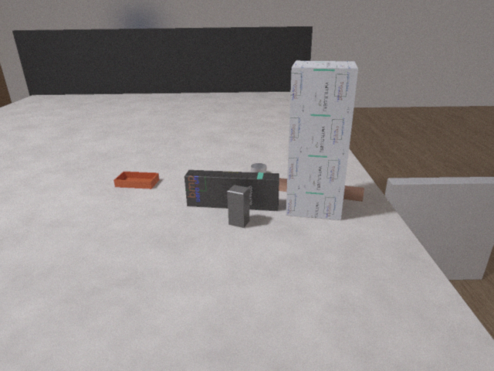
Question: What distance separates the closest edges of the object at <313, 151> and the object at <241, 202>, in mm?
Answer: Roughly 59 mm.

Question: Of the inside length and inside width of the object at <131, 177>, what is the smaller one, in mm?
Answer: Roughly 38 mm.

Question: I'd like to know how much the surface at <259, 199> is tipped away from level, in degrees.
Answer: Roughly 90°.

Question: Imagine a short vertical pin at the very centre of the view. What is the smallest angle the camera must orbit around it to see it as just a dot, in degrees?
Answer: Roughly 64°.

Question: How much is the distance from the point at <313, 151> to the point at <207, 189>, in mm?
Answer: Roughly 180 mm.

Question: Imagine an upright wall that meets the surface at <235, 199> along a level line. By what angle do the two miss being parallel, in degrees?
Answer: Roughly 0°.

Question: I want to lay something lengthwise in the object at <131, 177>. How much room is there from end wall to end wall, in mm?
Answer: Roughly 68 mm.

